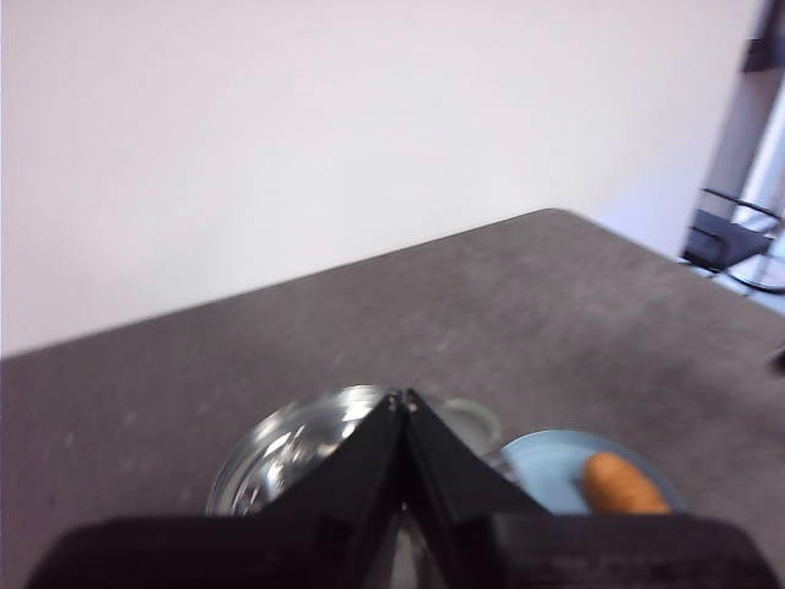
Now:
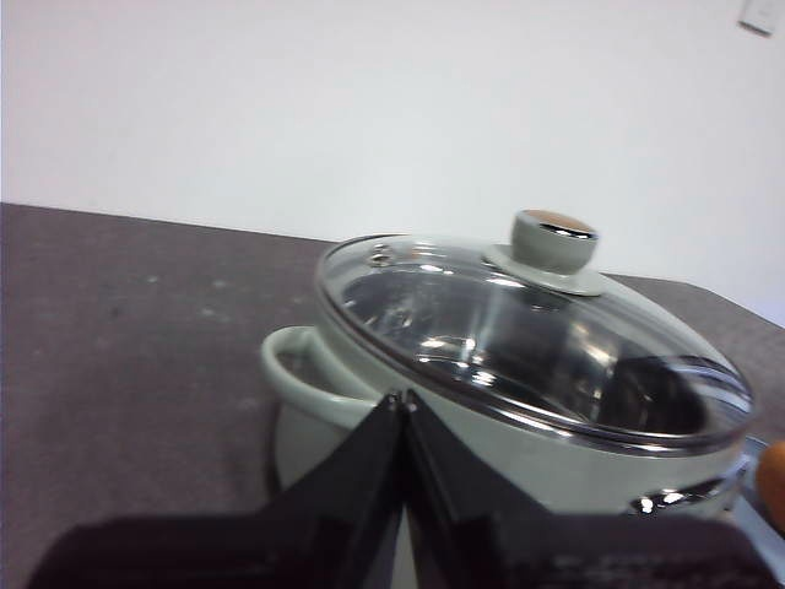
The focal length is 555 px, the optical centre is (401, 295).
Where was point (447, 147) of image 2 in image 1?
[298, 181]
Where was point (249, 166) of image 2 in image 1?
[112, 267]
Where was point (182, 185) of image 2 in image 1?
[54, 308]
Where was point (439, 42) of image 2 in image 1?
[259, 94]
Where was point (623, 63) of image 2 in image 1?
[445, 48]
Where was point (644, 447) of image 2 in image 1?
out of view
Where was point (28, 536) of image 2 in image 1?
out of view
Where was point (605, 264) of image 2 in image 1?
[475, 219]
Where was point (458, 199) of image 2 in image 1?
[324, 218]
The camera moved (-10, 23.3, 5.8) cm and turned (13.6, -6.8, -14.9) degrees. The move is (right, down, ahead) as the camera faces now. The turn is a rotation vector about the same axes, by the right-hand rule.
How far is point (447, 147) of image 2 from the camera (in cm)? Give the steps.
Match in image 1: (298, 181)
Lens distortion: small
Without the rotation = (298, 181) rotated by (-13.6, 6.8, 14.9) degrees = (381, 300)
Parallax in y = 300 - 147 = 153 px
Pixels from centre = 300 - 295 = 5 px
Depth = (focal length * move down - pixels from centre * move ahead) / parallax = (555 * 23.3 - 5 * 5.8) / 153 = (12931.5 - 29) / 153 = 12902.5 / 153 = 84.3 cm
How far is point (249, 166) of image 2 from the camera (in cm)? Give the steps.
Match in image 1: (112, 267)
Lens distortion: small
Without the rotation = (112, 267) rotated by (-13.6, 6.8, 14.9) degrees = (190, 334)
Parallax in y = 334 - 166 = 168 px
Pixels from centre = 334 - 295 = 39 px
Depth = (focal length * move down - pixels from centre * move ahead) / parallax = (555 * 23.3 - 39 * 5.8) / 168 = (12931.5 - 226.2) / 168 = 12705.3 / 168 = 75.6 cm
